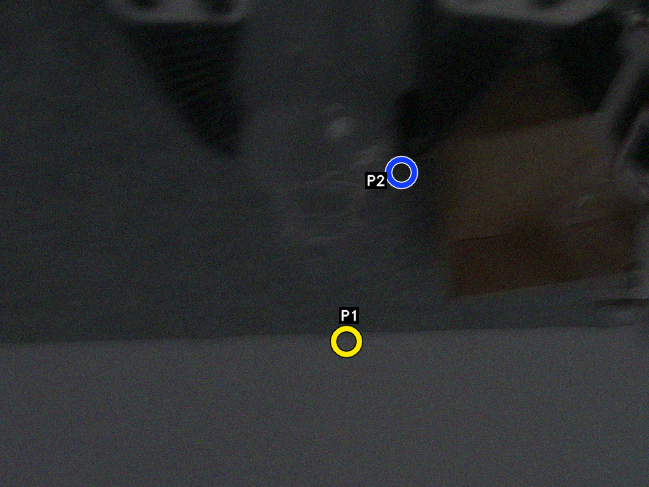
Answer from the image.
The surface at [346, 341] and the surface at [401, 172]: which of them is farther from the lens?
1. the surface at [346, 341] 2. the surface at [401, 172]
1

